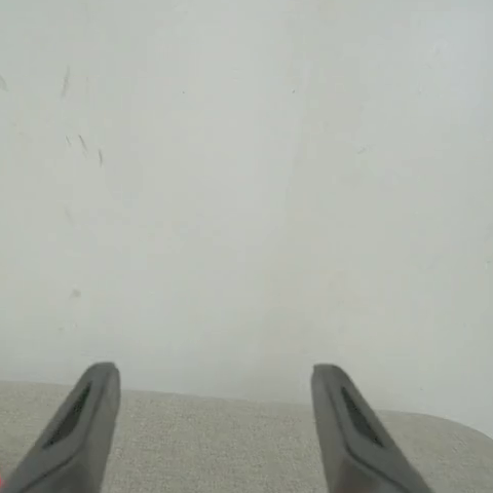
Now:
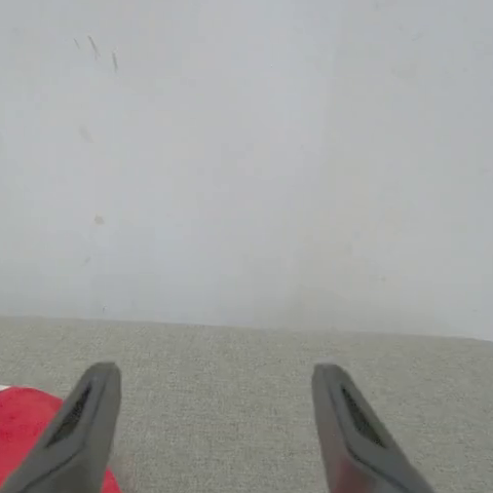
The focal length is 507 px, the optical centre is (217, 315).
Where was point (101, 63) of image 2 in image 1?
[88, 155]
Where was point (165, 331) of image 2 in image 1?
[133, 396]
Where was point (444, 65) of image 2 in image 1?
[385, 172]
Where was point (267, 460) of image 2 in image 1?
out of view
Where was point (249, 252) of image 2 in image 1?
[214, 327]
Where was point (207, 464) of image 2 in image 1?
out of view
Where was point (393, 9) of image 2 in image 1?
[342, 125]
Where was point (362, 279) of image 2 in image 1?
[318, 356]
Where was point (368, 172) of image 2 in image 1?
[322, 259]
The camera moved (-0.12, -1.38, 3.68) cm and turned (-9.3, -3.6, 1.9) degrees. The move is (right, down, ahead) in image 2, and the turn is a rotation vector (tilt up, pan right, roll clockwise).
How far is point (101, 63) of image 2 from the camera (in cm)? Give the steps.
Match in image 1: (88, 155)
Lens distortion: small
Corrected for the turn = (88, 155) rotated by (9.3, 3.6, -1.9) degrees = (107, 66)
Shift in x = 107 - 101 = 6 px, too small to triangulate
Depth by eye ≈ 45.3 cm
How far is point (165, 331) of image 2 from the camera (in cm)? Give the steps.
Match in image 1: (133, 396)
Lens distortion: small
Corrected for the turn = (133, 396) rotated by (9.3, 3.6, -1.9) degrees = (168, 315)
Shift in y = 315 - 331 = -16 px
Pixels from centre = 315 - 315 = 0 px
Depth = (focal length * move down - pixels from centre * move ahead) / shift = (507 * (-1.38) - 0 * 3.68) / (-16) = (-699.66 - 0) / (-16) = -699.66 / (-16) = 43.7 cm
